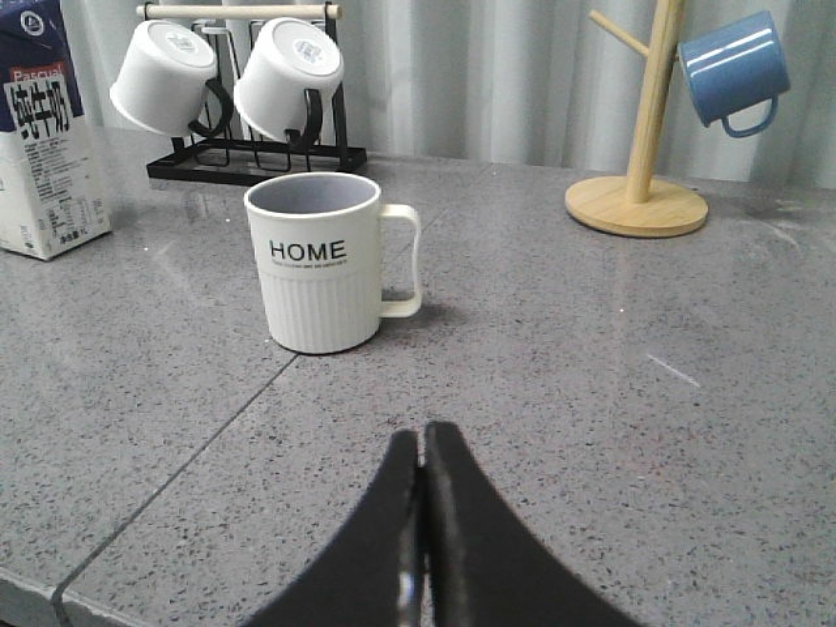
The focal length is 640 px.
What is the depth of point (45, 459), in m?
0.33
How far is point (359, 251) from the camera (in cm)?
38.2
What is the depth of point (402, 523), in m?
0.08
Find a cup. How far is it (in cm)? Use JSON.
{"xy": [315, 221], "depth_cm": 35.9}
